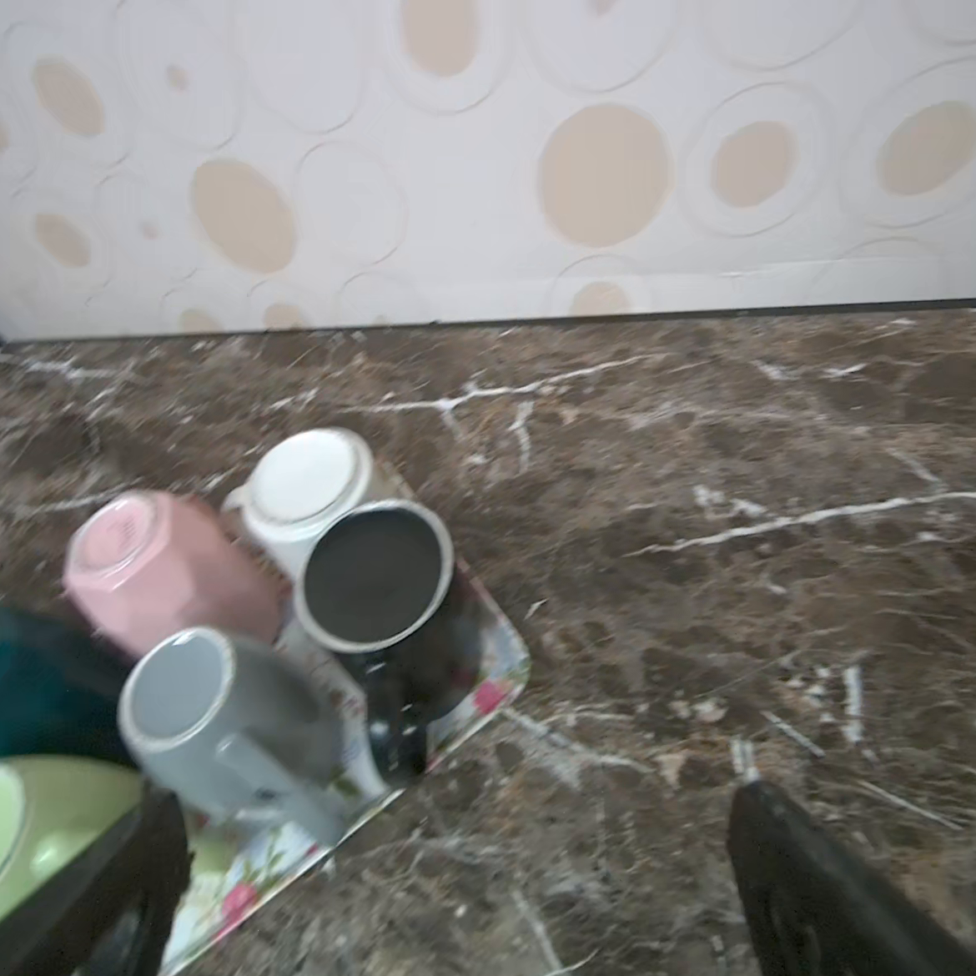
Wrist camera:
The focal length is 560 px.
1. If the picture were gradually cropped from its left side, which of the grey mug seen at <227, 727> or the green mug seen at <22, 811> would survive longer?
The grey mug.
2. Which side of the green mug seen at <22, 811>, left or right from the camera's view, can a gripper come in from sideways with no risk of bumping the grey mug seen at <227, 727>?
Left.
3. Suppose two grippers wait at opposite side edges of the image. Which one, left or right, has the longer reach to the tray seen at <277, 852>?
Right.
